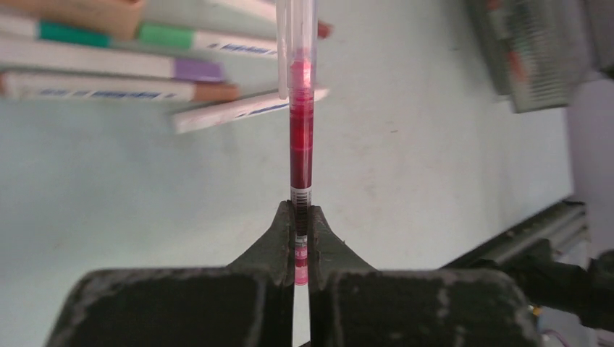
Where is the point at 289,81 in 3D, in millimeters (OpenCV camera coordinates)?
(-7, -34, 115)

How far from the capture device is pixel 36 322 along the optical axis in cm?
15.5

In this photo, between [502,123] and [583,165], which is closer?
[502,123]

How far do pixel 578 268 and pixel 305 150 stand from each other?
46.3 centimetres

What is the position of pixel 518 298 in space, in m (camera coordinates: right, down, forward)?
(0.022, 0.013, 0.033)

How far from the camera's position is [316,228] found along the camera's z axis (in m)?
0.109

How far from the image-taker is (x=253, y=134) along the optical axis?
227 millimetres

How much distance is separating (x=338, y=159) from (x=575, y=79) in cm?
31.6

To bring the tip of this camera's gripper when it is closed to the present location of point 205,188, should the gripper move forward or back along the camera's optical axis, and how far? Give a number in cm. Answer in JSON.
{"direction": "forward", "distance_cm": 5.6}

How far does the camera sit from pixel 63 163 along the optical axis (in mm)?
164

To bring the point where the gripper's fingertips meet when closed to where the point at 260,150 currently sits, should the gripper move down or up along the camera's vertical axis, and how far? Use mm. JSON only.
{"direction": "up", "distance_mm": 35}

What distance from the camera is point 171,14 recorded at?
198 millimetres

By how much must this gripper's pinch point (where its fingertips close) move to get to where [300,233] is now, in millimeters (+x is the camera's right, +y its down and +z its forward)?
(-1, 2, -44)

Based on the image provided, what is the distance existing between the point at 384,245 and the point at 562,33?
320 mm

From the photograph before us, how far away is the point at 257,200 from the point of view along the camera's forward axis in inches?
8.90

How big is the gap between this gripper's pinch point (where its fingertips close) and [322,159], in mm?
117

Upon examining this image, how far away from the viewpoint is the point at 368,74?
29.7cm

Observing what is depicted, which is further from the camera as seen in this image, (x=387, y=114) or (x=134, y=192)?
(x=387, y=114)

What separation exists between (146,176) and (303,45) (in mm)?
131

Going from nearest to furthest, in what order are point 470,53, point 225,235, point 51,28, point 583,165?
point 51,28
point 225,235
point 470,53
point 583,165

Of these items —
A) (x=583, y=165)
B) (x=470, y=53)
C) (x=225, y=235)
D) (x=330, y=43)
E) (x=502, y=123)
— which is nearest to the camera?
(x=225, y=235)

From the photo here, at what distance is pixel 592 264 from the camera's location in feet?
1.263

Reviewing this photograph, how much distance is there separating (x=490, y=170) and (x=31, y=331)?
481 millimetres

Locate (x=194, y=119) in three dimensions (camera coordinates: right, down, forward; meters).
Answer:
(-0.071, -0.034, 0.193)

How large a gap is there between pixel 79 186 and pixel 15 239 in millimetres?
36

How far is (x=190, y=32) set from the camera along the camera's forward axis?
0.636 feet

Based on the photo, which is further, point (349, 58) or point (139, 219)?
point (349, 58)
